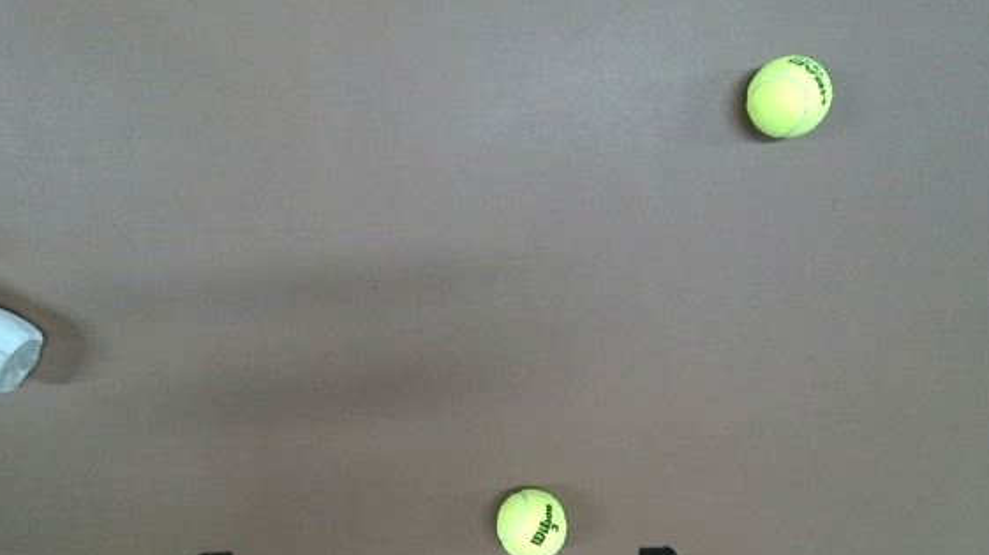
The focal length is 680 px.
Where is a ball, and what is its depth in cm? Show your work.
Pixel: (790, 88)
Edges: (788, 57), (788, 136)
Span in the image = 136 - 57 = 79 px
Actual span ≈ 6.3 cm
Distance from the camera = focal length · actual span / span in the image = 680 · 6.3 / 79 = 54.2 cm
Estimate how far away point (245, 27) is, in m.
0.602
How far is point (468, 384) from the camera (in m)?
0.671
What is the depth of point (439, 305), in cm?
65.4
